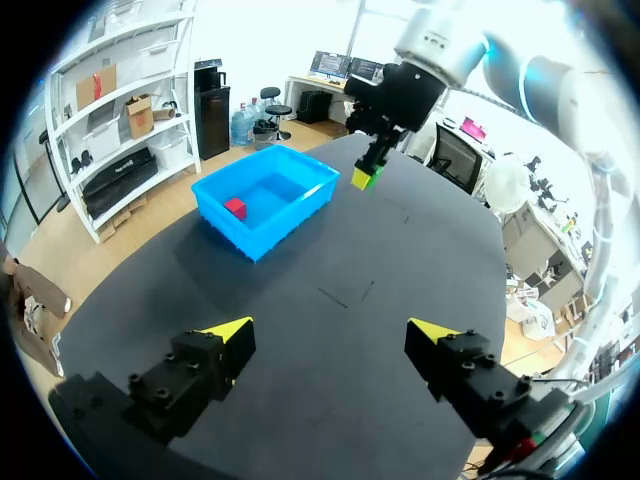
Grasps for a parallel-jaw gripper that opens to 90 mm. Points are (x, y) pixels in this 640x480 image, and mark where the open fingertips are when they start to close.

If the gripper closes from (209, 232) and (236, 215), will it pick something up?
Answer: Yes

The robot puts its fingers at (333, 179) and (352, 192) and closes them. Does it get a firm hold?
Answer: No

